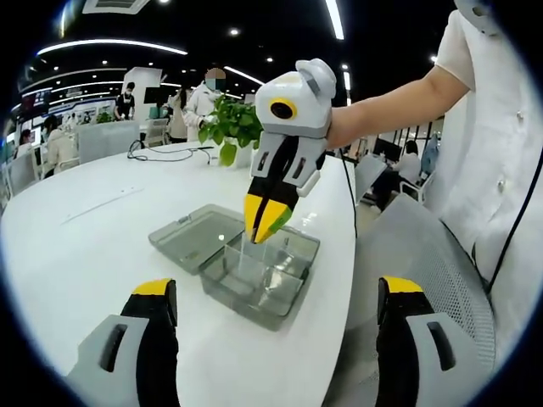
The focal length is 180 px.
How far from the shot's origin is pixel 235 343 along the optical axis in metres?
0.147

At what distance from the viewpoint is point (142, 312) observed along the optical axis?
2.04 inches

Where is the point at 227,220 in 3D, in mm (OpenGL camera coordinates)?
(-90, -35, -329)

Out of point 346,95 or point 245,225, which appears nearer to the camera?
point 245,225

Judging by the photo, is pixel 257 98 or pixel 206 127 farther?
pixel 206 127

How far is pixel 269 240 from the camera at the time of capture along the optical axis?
0.318 metres

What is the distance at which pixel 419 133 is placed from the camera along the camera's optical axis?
10.969ft

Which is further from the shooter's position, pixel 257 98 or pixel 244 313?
pixel 244 313

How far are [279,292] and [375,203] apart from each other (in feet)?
9.379

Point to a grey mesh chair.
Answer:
[425, 247]

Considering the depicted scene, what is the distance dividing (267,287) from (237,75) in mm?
5878

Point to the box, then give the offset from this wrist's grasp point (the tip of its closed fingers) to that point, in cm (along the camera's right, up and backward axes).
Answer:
(271, 292), offset (-0.9, -6.7, -11.0)

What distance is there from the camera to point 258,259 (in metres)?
0.283

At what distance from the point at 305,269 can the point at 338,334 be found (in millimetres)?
104

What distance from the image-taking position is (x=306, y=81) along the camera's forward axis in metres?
0.139

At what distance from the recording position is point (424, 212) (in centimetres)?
23.7

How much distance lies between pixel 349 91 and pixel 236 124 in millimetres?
5118

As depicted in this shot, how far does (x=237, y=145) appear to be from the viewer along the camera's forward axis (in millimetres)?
669

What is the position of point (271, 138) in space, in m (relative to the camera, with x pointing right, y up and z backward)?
(-0.004, 0.076, -0.204)
